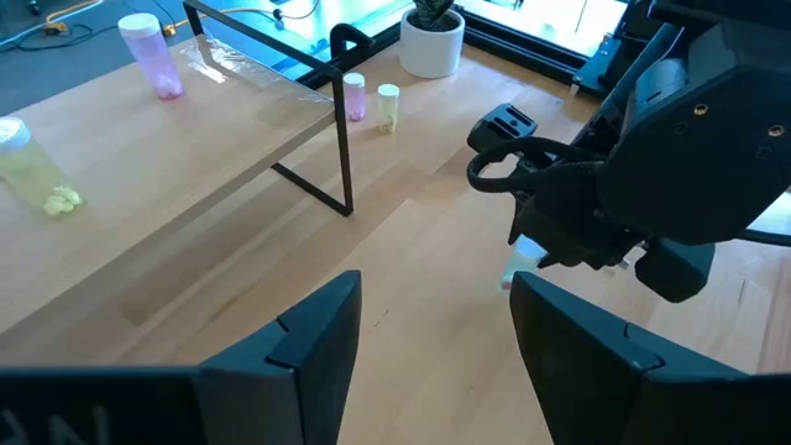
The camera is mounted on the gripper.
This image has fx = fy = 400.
the white cap at (139, 25) target offset from the fingertips	Left: 21 cm, up: 10 cm, forward: 24 cm
